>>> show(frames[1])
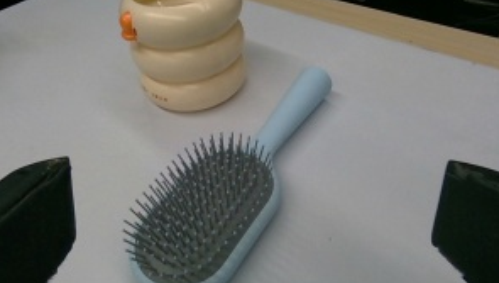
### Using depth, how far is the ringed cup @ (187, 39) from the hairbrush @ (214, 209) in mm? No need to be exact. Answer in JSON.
{"estimate_mm": 132}

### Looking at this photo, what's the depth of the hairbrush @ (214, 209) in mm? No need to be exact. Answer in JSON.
{"estimate_mm": 231}

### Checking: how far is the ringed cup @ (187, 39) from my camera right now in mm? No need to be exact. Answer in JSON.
{"estimate_mm": 279}

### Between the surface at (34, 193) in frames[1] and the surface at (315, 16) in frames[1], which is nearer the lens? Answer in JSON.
{"estimate": "surface at (34, 193) in frames[1]"}

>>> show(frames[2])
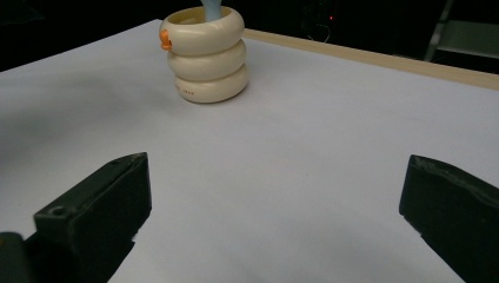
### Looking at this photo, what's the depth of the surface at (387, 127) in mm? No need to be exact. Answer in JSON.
{"estimate_mm": 274}

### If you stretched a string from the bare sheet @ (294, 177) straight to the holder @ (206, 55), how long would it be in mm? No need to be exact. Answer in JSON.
{"estimate_mm": 171}

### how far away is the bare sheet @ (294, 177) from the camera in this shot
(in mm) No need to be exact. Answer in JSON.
{"estimate_mm": 234}

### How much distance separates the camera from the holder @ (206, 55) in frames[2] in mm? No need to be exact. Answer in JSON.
{"estimate_mm": 296}

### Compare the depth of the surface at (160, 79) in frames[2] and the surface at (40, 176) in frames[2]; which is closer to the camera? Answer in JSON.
{"estimate": "surface at (40, 176) in frames[2]"}

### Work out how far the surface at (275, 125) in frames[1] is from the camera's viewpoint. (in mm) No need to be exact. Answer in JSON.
{"estimate_mm": 294}

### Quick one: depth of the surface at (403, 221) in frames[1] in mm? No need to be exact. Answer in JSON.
{"estimate_mm": 247}

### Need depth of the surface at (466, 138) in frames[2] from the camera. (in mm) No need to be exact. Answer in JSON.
{"estimate_mm": 250}

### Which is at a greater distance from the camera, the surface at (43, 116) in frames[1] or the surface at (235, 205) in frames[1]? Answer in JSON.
{"estimate": "surface at (43, 116) in frames[1]"}

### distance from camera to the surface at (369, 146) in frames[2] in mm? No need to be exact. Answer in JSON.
{"estimate_mm": 254}

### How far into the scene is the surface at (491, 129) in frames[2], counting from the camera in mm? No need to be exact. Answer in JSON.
{"estimate_mm": 256}

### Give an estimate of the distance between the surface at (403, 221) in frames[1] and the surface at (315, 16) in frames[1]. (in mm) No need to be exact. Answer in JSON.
{"estimate_mm": 328}

